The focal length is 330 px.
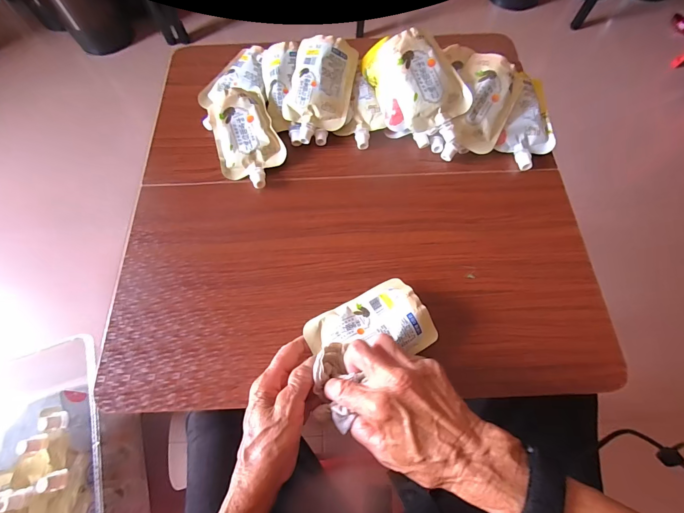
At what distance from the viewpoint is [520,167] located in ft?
1.49

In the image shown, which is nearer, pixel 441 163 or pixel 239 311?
pixel 239 311

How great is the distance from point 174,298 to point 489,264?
38.4 centimetres

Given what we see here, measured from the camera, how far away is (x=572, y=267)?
15.71 inches

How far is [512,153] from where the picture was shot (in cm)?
45.9

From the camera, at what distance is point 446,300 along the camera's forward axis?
1.262ft

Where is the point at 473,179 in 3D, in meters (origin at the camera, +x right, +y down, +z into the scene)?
(0.183, -0.107, 0.457)

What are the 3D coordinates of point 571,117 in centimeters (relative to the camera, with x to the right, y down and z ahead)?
(119.6, -72.6, 172.1)

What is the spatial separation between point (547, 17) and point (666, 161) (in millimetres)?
869

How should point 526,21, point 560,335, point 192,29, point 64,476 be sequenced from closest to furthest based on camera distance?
1. point 560,335
2. point 64,476
3. point 192,29
4. point 526,21

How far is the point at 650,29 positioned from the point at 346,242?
2.03 meters

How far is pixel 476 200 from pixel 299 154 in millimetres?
253

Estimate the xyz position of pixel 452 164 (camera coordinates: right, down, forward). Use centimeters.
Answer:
(15.3, -12.8, 45.9)

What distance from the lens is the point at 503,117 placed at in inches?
18.13

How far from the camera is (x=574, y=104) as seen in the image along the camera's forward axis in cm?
170.0

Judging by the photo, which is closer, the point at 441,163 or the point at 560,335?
the point at 560,335

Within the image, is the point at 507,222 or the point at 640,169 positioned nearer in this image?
the point at 507,222

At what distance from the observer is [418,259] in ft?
1.33

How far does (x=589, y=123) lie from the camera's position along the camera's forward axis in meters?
1.69

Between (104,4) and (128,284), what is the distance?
157.7cm

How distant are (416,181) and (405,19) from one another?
163.0cm

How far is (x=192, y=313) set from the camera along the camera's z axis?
38.7 cm

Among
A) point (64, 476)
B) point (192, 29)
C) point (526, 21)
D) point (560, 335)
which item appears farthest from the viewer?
point (526, 21)
